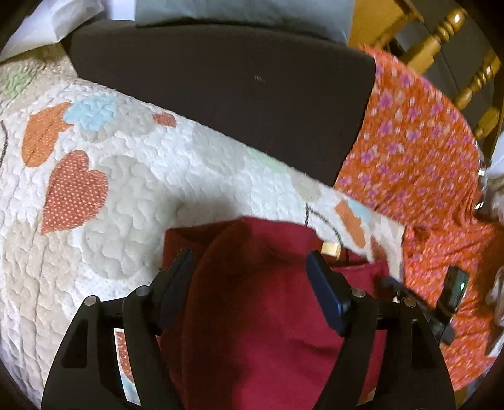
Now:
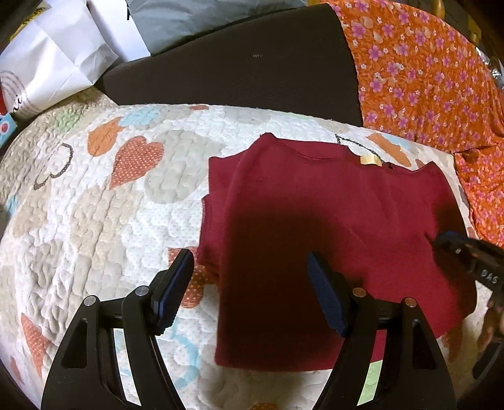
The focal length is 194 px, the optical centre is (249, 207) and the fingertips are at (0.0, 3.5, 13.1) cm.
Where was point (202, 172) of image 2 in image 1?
[152, 241]
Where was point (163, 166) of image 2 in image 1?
[106, 219]
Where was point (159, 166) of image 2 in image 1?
[100, 216]
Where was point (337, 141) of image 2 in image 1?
[306, 216]
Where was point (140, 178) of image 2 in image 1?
[76, 229]
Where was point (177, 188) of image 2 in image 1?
[121, 258]
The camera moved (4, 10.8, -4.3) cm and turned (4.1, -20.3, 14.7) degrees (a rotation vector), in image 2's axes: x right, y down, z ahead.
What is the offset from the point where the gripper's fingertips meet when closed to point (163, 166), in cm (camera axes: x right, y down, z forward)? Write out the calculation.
Same point in image 1: (106, 219)
Lens distortion: too large to triangulate
Depth by eye ≈ 23.8 cm
Right of the camera ≈ -11.4 cm
Down from the camera ≈ -5.4 cm
From the fingertips = (right, down, depth) - fingertips = (-11.4, -5.4, 23.8) - (0.0, 3.5, 13.1) = (-11.4, -8.9, 10.7) cm
Would closing now pinch that exact spot? no
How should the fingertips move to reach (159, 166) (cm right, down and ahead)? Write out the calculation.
Same point in image 1: (100, 216)
Lens distortion: too large to triangulate
Depth by eye ≈ 23.7 cm
Right of the camera ≈ -12.1 cm
Down from the camera ≈ -5.4 cm
From the fingertips = (right, down, depth) - fingertips = (-12.1, -5.4, 23.7) - (0.0, 3.5, 13.1) = (-12.1, -8.9, 10.6) cm
Would closing now pinch that exact spot? no
